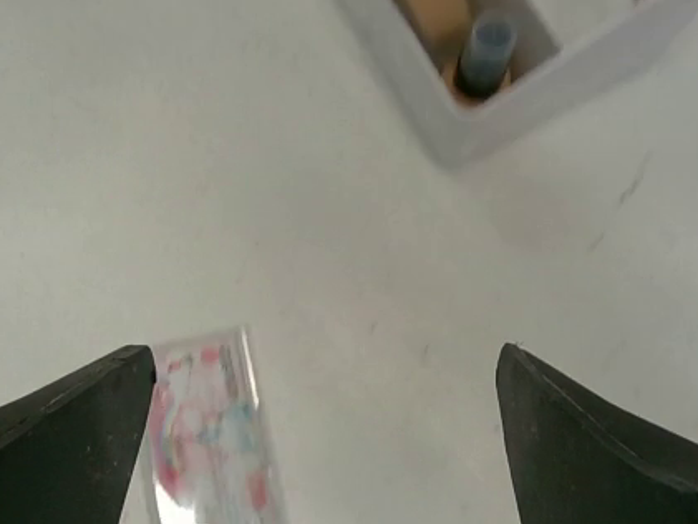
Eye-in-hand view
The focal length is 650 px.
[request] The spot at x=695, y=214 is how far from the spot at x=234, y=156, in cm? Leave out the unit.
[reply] 24.7
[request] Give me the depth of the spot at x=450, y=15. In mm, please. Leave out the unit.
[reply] 311
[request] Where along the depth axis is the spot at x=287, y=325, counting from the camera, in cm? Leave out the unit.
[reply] 33.9
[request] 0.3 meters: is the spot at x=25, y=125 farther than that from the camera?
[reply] yes
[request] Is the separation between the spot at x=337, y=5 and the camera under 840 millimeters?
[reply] yes
